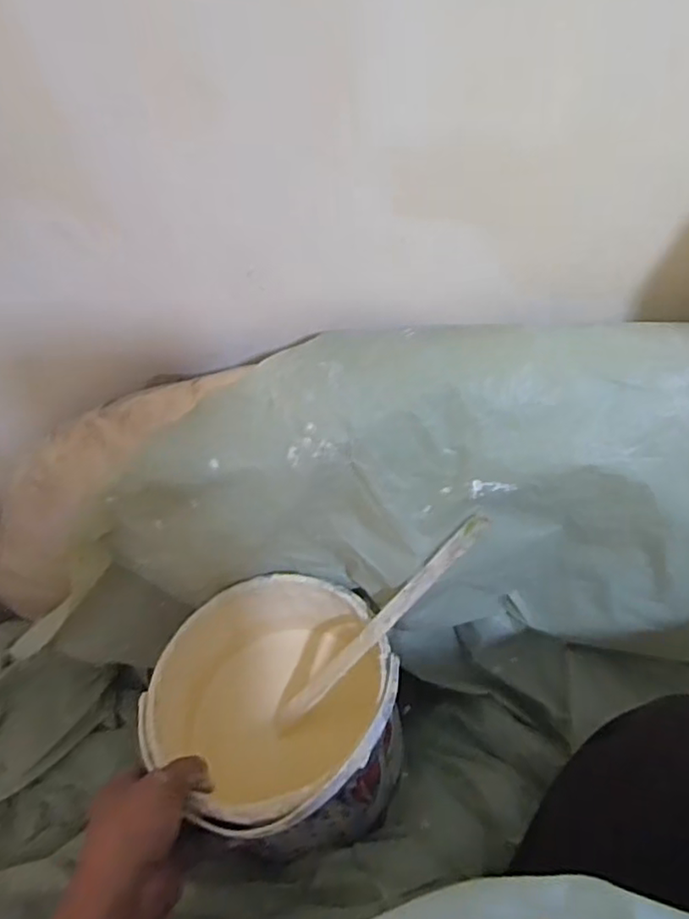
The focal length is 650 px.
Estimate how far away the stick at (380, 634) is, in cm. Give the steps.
Opposite edges: (484, 519), (280, 726)
Real size: about 21.8 cm
Size in pixels = sqrt((484 - 280)^2 + (726 - 519)^2) = 291 px
Depth = focal length * real size / size in pixels = 650 * 21.8 / 291 = 48.7 cm
